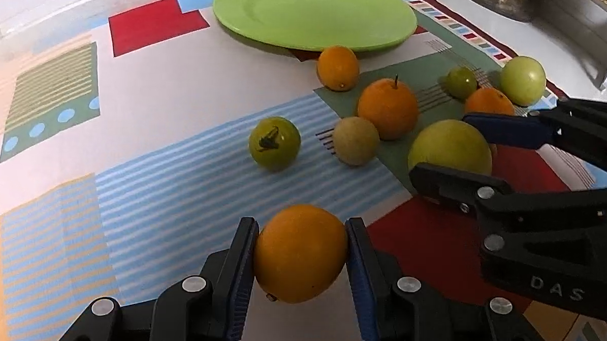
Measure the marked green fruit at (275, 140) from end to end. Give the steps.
True size ≈ 2.9 cm
Edge pixels: (260, 165), (289, 121)
Size in the image = √((289 - 260)² + (165 - 121)²) = 53 px
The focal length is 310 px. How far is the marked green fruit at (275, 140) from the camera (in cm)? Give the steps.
Depth = focal length · true size / size in the image = 310 · 2.9 / 53 = 17.0 cm
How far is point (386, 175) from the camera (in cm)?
18.5
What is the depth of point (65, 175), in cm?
16.6
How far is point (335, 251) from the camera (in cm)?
10.0
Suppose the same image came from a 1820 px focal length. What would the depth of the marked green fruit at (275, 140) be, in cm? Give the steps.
Depth = focal length · true size / size in the image = 1820 · 2.9 / 53 = 99.6 cm
